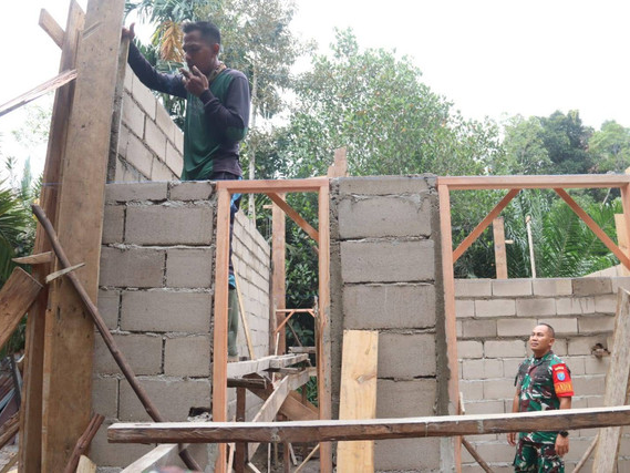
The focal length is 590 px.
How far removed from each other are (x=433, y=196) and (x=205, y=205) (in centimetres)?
142

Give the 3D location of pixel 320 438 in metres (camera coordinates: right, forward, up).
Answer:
(0.02, 2.03, -0.70)

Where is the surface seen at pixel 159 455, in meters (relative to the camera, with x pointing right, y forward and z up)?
(-0.62, 2.33, -0.87)

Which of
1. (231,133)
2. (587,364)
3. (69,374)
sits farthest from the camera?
(587,364)

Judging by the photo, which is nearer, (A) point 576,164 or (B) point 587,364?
(B) point 587,364

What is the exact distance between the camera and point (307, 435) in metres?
2.04

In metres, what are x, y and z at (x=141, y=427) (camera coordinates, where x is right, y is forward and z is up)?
(-0.61, 2.06, -0.67)

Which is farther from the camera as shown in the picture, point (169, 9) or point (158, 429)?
point (169, 9)

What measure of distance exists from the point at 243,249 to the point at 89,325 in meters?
3.77

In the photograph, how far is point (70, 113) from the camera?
142 inches

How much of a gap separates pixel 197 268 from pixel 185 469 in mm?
1138

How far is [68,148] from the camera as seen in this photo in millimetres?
3553

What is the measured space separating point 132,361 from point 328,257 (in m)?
1.32

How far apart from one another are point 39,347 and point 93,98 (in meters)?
1.54

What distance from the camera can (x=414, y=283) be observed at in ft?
11.6

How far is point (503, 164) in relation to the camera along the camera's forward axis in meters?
18.5

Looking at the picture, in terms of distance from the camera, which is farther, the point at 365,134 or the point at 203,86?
the point at 365,134

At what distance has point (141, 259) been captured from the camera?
3589 mm

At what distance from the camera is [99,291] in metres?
3.56

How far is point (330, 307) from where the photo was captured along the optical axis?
3516 mm

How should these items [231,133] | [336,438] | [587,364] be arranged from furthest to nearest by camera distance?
[587,364] > [231,133] > [336,438]

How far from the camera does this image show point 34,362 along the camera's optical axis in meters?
3.34

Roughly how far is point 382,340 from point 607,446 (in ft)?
8.84
